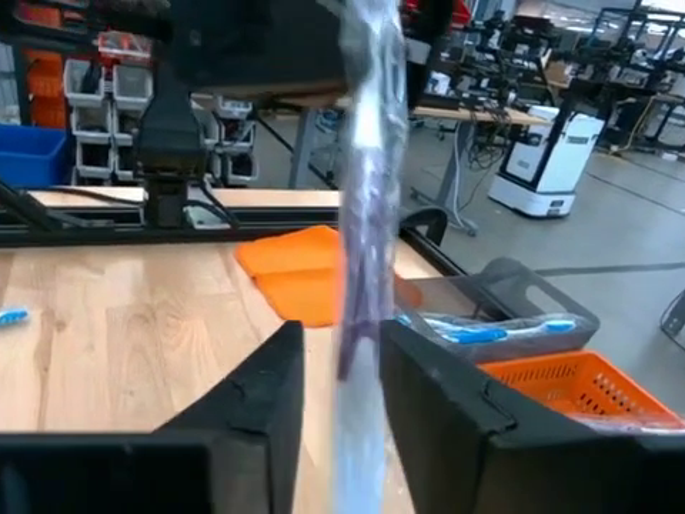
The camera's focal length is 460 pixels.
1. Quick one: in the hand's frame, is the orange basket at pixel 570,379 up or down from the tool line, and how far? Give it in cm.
Shift 20.9 cm down.
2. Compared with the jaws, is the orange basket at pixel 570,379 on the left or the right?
I'd say right.
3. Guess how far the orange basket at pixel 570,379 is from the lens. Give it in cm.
44.5 cm, roughly.
